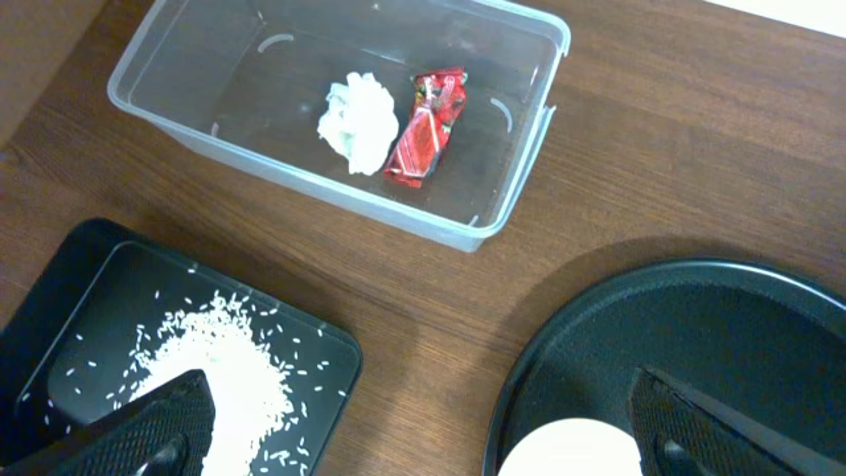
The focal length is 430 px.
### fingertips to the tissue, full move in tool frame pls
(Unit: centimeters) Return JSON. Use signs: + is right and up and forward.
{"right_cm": -6, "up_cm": 0, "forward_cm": 31}

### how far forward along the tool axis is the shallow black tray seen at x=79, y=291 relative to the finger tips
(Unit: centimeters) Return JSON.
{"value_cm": 24}

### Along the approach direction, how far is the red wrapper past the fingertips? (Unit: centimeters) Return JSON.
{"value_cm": 31}

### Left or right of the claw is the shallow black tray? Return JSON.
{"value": "left"}

